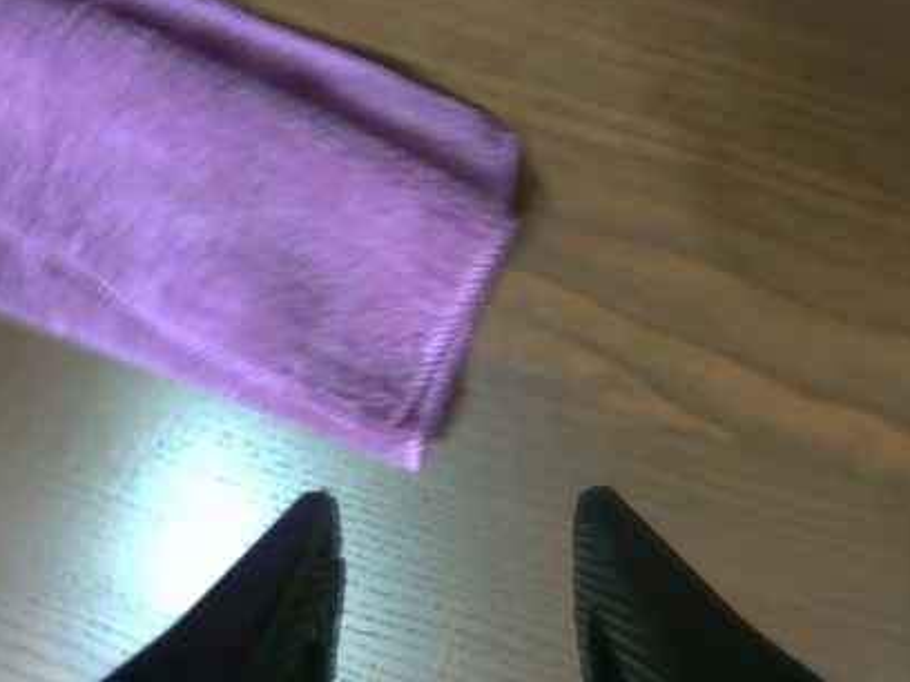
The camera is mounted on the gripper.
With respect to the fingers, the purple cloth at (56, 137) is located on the left.
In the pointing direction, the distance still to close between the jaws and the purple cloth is 16.8 cm.
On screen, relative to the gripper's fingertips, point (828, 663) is lower.
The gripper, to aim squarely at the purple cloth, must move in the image up.
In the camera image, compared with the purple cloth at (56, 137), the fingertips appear lower.
